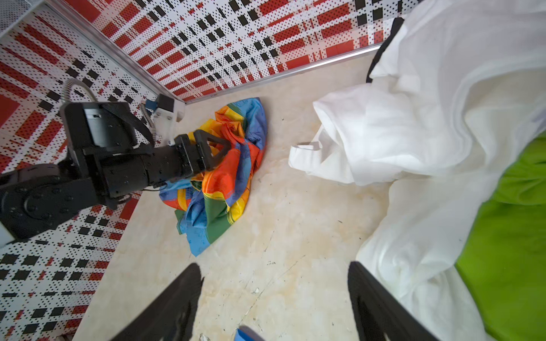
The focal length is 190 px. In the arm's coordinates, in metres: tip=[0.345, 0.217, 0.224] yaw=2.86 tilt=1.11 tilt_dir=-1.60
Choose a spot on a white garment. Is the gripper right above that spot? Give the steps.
White garment: pixel (448, 114)
Going straight down, the gripper lands at: (347, 289)
Gap right in the picture ≈ 0.099 m
Gap up in the picture ≈ 0.066 m
Picture right, in the arm's axes = (cos(yaw), sin(yaw)) = (cos(2.86), sin(2.86)) = (-0.961, 0.278)
Picture up, in the arm's axes = (-sin(yaw), cos(yaw)) = (-0.278, -0.961)
Move = gap right × picture right + gap up × picture up = 0.099 × (-0.961, 0.278) + 0.066 × (-0.278, -0.961) = (-0.113, -0.036) m
Target = tip + move = (0.345, 0.217) + (-0.113, -0.036) = (0.232, 0.181) m
Distance to move = √((-0.113)² + (-0.036)²) = 0.119 m
Lined up (within 0.02 m)? 0.119 ≥ 0.02, so no
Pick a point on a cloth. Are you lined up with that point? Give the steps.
Cloth: pixel (209, 199)
Going straight down, the gripper lands at: (347, 289)
Gap right in the picture ≈ -0.202 m
Gap up in the picture ≈ 0.134 m
Picture right, in the arm's axes = (cos(yaw), sin(yaw)) = (cos(2.86), sin(2.86)) = (-0.961, 0.278)
Picture up, in the arm's axes = (-sin(yaw), cos(yaw)) = (-0.278, -0.961)
Move = gap right × picture right + gap up × picture up = -0.202 × (-0.961, 0.278) + 0.134 × (-0.278, -0.961) = (0.157, -0.185) m
Target = tip + move = (0.345, 0.217) + (0.157, -0.185) = (0.502, 0.032) m
Distance to move = √(0.157² + (-0.185)²) = 0.243 m
Lined up (within 0.02 m)? 0.243 ≥ 0.02, so no
